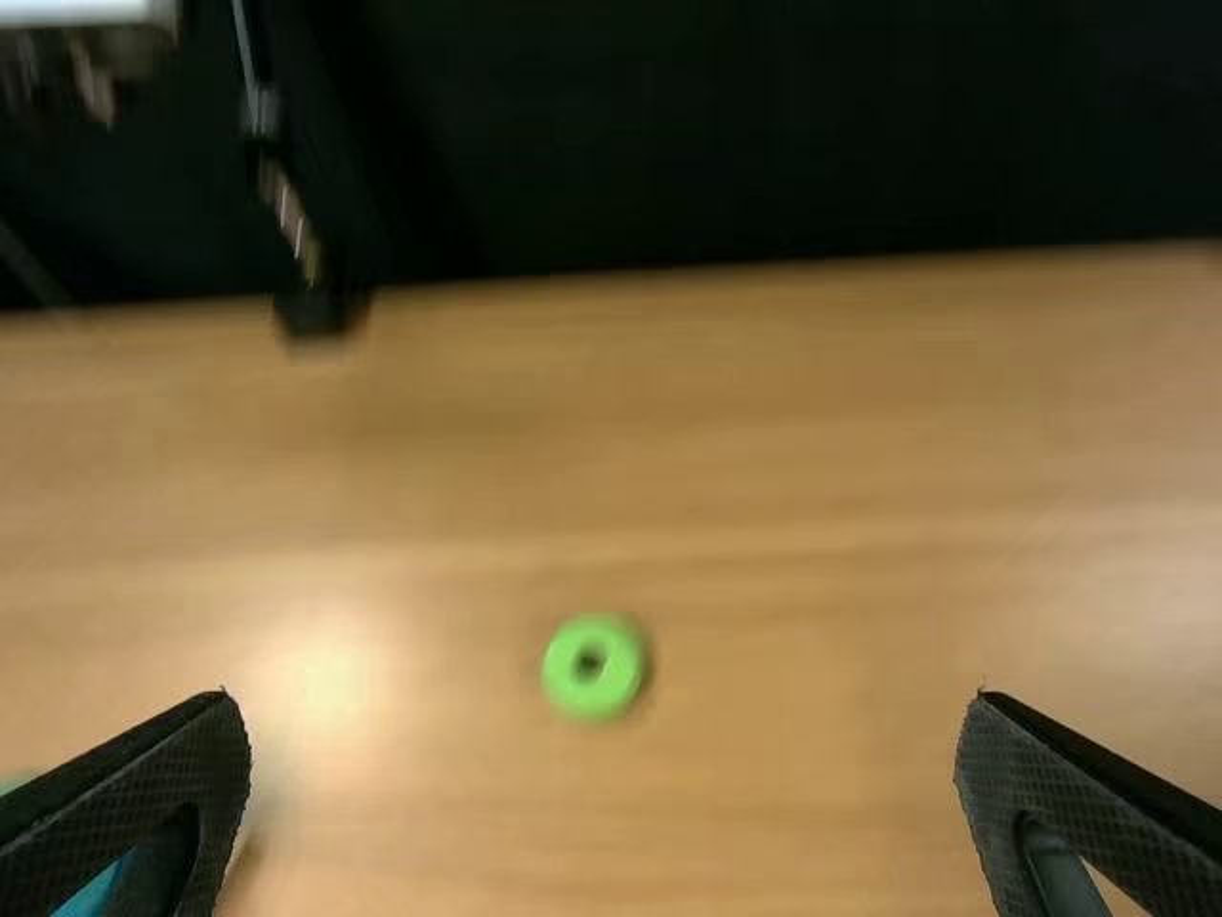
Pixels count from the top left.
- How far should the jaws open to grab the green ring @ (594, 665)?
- 52 millimetres, roughly.
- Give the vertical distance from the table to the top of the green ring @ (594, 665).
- Its top is 21 millimetres up.
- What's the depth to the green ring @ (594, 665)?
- Estimated at 387 millimetres.
